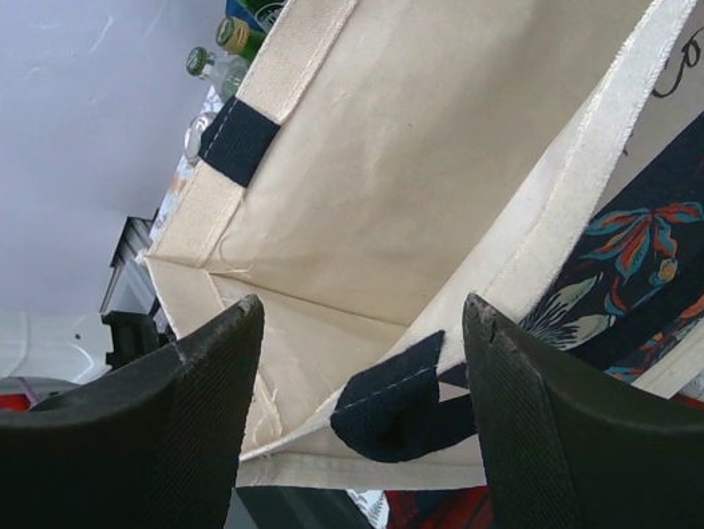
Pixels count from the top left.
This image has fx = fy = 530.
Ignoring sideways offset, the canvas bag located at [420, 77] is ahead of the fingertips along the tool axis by 6.6 inches.
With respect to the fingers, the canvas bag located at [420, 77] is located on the right.
